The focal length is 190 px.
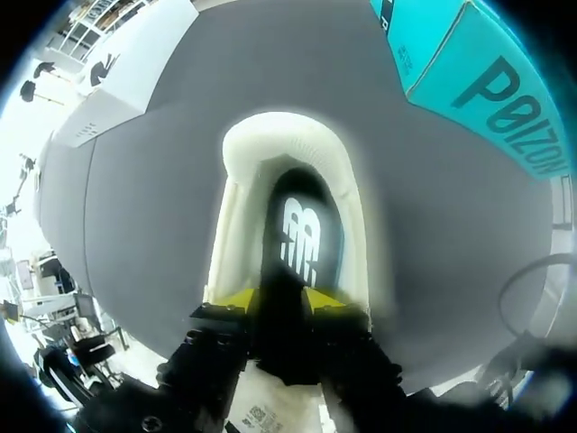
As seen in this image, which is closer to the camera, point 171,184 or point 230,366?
point 230,366

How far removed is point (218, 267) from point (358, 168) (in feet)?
0.463

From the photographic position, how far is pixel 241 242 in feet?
0.331

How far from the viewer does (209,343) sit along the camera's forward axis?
2.44 inches

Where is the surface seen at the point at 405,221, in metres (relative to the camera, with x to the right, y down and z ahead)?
(0.116, 0.003, 0.153)

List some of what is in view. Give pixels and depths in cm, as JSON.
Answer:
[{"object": "black insole", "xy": [303, 235], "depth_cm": 11.3}]

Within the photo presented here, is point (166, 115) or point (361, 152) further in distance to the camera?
point (166, 115)

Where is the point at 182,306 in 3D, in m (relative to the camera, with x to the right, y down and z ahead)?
(-0.123, 0.107, 0.193)

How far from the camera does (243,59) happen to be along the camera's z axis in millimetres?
176

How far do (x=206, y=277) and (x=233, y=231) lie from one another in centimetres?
12.1

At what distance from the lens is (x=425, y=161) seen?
148mm

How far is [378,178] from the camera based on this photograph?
157 millimetres

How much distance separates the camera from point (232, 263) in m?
0.100

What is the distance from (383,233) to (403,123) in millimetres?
117

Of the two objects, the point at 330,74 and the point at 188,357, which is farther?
the point at 330,74

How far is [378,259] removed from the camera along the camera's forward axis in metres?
0.158

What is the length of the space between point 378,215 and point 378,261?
4.3cm

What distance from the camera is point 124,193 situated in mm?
208
